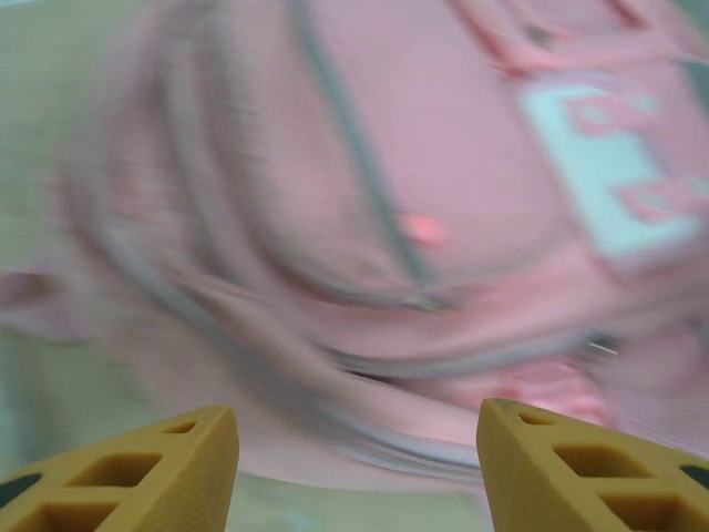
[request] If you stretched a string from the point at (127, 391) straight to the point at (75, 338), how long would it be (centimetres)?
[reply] About 4.1cm, straight-line.
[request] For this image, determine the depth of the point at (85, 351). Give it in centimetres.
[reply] About 22.4cm from the camera.
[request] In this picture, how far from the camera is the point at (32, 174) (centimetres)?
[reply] Approximately 25.7cm.
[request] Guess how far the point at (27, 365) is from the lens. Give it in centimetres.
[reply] 21.6cm or so.
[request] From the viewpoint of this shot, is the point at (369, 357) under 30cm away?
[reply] Yes
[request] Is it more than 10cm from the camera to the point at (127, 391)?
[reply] Yes
